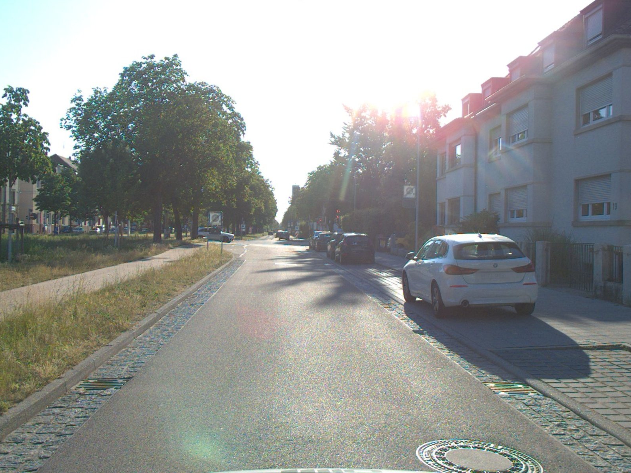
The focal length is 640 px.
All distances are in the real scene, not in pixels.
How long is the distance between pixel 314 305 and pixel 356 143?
180 ft

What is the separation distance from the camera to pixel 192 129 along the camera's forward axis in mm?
38030

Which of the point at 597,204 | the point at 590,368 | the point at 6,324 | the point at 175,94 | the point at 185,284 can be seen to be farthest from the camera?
the point at 175,94

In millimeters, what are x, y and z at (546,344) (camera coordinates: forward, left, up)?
(8822, -3155, -1413)

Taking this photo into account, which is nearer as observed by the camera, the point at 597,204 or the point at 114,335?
the point at 114,335

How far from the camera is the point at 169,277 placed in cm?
1667

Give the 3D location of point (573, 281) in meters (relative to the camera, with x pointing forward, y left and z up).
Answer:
(16.24, -6.50, -1.07)

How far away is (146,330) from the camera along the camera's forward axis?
9581 millimetres

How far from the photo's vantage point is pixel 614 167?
19.9m

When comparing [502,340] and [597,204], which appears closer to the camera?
[502,340]

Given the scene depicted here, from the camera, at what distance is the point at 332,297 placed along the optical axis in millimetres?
14432

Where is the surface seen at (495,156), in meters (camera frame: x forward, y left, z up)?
(31.25, -8.75, 3.71)

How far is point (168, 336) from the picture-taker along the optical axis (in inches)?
356

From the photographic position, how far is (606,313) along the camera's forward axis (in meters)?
11.6

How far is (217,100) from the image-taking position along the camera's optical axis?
3995 centimetres

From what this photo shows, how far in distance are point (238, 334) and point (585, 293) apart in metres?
9.82

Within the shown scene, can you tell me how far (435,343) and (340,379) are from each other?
9.40 feet

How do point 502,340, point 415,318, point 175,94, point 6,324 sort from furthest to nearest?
point 175,94, point 415,318, point 502,340, point 6,324

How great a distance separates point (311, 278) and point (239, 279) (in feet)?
7.58

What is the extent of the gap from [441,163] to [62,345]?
36153mm

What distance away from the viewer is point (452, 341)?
931 centimetres

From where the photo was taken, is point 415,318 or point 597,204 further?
point 597,204

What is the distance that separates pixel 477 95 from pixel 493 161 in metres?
8.05
